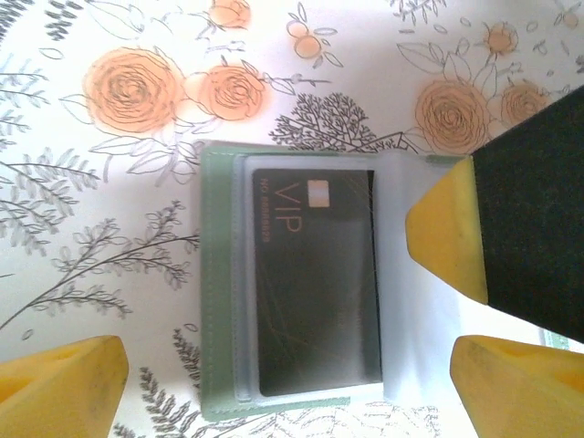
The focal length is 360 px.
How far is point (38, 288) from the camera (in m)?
0.132
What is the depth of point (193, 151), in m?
0.150
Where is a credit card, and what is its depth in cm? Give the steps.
Location: (313, 218)
Endpoints: (311, 168), (320, 390)
Apparent size = √((320 − 311)² + (390 − 168)²) = 222 px
Physical size ≈ 8.6 cm
Depth = focal length × physical size ÷ apparent size = 360 × 8.6 ÷ 222 = 13.9 cm
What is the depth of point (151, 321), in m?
0.137
